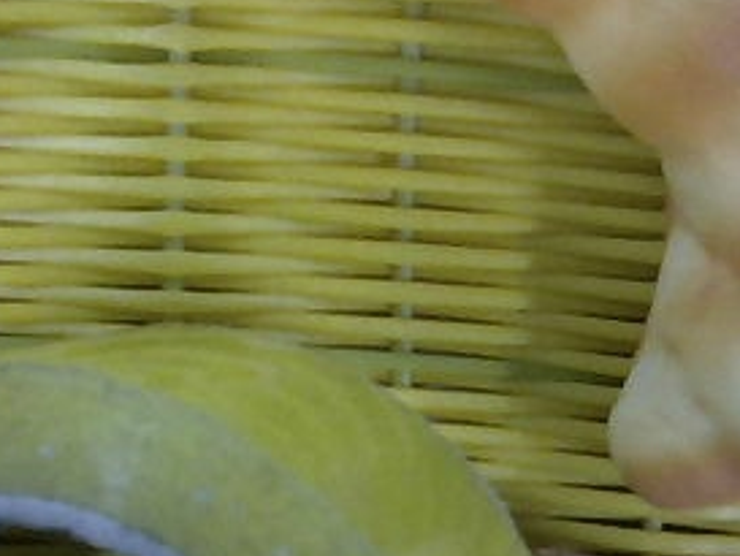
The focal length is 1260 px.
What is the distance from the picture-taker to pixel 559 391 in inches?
7.31

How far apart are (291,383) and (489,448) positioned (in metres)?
0.056

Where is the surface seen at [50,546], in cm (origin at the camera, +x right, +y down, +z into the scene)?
(-4.8, 4.0, 18.6)

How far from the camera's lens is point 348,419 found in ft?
0.453

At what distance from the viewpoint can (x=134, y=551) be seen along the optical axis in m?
0.119

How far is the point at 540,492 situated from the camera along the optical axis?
0.188 m

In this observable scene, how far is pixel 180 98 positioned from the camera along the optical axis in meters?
0.173

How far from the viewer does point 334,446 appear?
5.11 inches

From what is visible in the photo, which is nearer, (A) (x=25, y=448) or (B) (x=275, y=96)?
(A) (x=25, y=448)

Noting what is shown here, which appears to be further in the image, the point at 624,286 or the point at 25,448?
the point at 624,286

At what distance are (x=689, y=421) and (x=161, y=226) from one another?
77 millimetres

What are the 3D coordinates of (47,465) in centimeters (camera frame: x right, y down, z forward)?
(-3.1, 1.8, 11.9)

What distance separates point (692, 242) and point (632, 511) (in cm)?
4.7

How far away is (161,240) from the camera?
0.178 m

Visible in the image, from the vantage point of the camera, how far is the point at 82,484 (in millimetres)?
118

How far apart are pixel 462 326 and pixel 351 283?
1.7 cm

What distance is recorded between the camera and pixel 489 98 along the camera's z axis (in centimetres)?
17.6

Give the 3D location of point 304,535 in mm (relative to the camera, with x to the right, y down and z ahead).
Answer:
(-6, 24, 117)

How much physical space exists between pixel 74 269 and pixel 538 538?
0.262ft

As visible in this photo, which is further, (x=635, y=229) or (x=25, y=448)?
(x=635, y=229)
